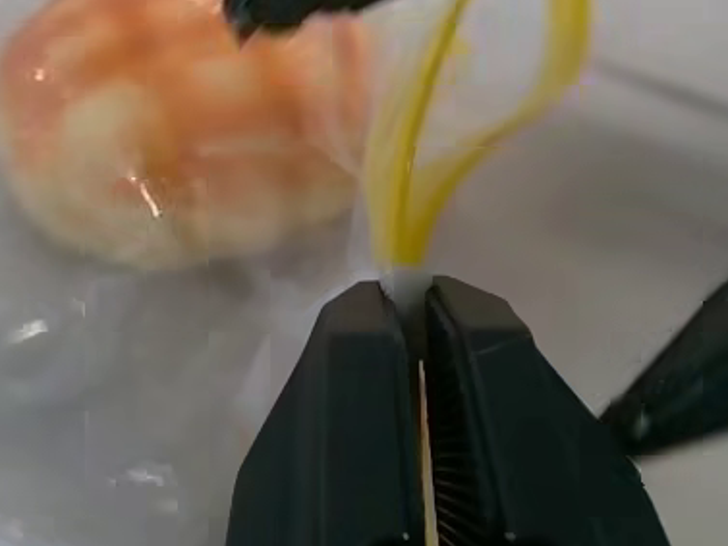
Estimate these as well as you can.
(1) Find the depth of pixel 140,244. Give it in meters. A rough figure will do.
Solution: It's about 0.15 meters away.
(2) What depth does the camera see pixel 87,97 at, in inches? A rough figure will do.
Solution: 6 inches, roughly.
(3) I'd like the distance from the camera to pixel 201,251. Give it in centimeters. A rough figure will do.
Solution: About 16 centimeters.
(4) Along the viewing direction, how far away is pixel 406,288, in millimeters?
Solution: It's about 93 millimeters away.
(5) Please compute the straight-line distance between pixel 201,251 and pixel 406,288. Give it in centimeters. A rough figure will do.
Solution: Close to 7 centimeters.
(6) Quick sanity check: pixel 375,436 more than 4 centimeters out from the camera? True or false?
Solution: true
